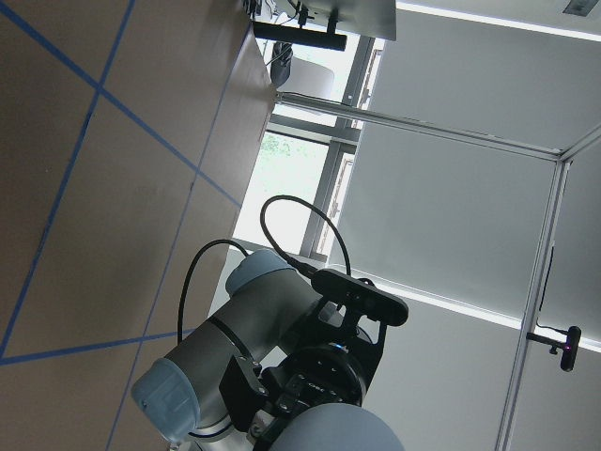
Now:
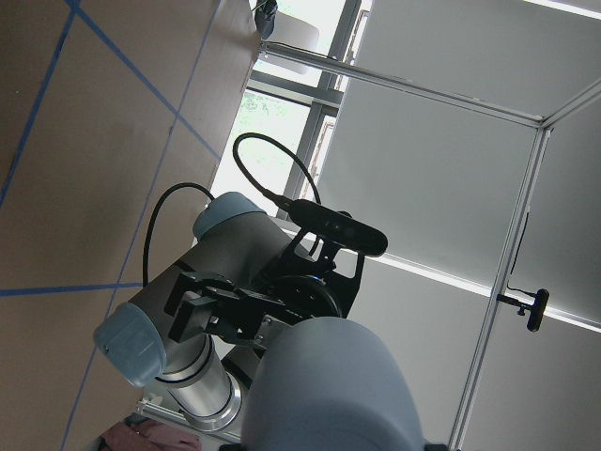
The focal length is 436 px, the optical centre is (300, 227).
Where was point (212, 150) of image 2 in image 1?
[233, 199]
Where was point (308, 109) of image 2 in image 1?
[326, 147]
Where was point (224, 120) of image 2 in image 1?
[244, 170]
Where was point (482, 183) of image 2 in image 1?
[506, 214]
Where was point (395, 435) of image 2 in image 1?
out of view
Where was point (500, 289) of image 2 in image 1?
[529, 327]
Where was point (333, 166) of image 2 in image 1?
[354, 203]
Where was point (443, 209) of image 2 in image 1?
[468, 241]
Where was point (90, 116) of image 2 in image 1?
[115, 182]
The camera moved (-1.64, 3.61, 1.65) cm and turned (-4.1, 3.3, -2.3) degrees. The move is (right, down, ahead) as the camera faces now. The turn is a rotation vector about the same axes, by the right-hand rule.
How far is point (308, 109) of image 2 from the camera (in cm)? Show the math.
Match in image 1: (326, 147)
Lens distortion: small
With the camera's turn undone = (326, 147) rotated by (4.1, -3.3, 2.3) degrees = (305, 115)
Disparity in y = 115 - 109 = 6 px, too small to triangulate
Depth by eye ≈ 273.0 cm
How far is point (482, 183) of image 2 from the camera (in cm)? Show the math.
Match in image 1: (506, 214)
Lens distortion: small
With the camera's turn undone = (506, 214) rotated by (4.1, -3.3, 2.3) degrees = (478, 191)
Disparity in y = 191 - 183 = 8 px, too small to triangulate
Depth by eye ≈ 231.1 cm
